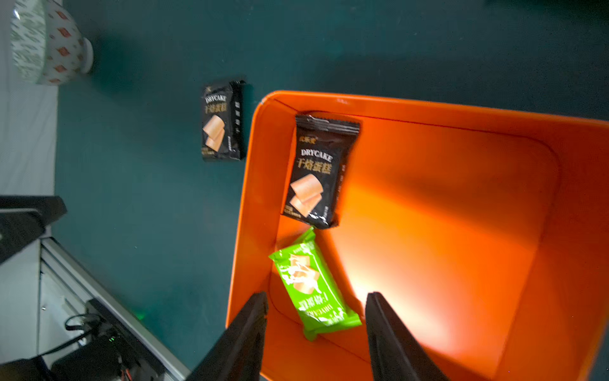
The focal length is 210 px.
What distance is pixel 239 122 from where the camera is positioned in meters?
0.218

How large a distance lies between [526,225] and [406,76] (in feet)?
0.401

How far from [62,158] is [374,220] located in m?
0.552

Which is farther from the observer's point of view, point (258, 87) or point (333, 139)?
point (258, 87)

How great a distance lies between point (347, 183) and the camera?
178 mm

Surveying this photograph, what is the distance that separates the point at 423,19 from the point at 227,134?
0.186 m

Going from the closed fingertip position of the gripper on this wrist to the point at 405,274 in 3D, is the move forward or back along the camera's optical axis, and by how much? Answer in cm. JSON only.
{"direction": "forward", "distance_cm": 6.9}

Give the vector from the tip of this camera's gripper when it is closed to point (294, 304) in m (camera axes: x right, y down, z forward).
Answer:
(-0.011, 0.043, 0.089)

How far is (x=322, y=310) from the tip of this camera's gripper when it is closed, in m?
0.093

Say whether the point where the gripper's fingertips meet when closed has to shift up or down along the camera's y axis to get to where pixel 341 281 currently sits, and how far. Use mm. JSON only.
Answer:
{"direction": "down", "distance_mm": 24}

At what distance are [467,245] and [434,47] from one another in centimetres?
13.3

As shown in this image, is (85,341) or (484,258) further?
(85,341)

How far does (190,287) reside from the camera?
0.265 m

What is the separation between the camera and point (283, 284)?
0.206 metres

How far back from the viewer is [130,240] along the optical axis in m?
0.313

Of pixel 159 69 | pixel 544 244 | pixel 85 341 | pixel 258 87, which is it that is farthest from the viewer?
pixel 85 341

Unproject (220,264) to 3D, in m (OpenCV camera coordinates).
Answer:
(-0.098, 0.081, 0.243)

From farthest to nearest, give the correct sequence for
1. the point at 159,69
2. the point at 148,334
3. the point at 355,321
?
the point at 148,334, the point at 159,69, the point at 355,321

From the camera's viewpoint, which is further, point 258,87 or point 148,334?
point 148,334

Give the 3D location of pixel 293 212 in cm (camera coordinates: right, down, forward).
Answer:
(-1.1, 2.0, 18.2)

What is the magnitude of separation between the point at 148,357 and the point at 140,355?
12 millimetres

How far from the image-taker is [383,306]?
0.251ft

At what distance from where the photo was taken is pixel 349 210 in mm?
179

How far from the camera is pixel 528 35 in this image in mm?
133

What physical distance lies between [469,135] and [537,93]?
41 mm

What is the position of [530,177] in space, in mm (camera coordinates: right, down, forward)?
(141, -6, 134)

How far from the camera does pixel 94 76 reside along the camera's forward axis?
13.15 inches
